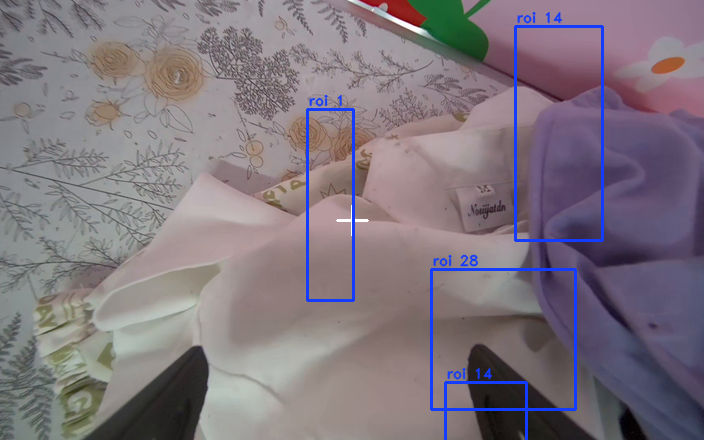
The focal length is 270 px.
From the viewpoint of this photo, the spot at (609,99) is 16.4cm away.
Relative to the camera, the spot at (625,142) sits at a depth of 12.4cm.
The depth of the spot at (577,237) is 12.0cm.
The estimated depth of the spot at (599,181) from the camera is 12.3cm.
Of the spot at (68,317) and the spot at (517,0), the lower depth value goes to the spot at (68,317).
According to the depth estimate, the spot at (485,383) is 8.9cm from the camera.
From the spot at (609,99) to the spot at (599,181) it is 7.7cm.
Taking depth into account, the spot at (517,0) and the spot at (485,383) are 27.7cm apart.
